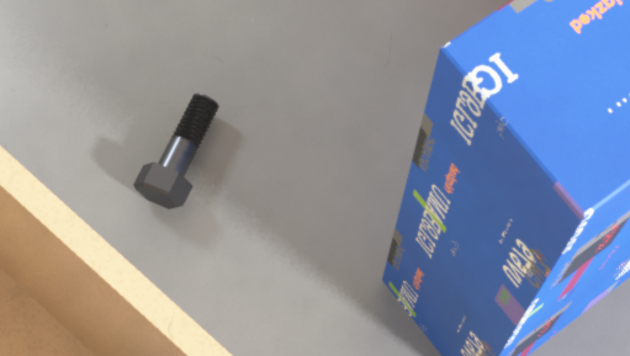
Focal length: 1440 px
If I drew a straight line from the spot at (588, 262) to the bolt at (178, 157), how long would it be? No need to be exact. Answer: 8 inches.
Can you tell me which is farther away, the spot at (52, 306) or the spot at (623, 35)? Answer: The spot at (52, 306).
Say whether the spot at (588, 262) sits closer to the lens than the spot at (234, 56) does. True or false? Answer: True.
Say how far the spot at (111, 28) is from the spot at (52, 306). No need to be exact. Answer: 5 inches.
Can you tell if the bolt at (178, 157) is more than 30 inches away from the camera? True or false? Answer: False.
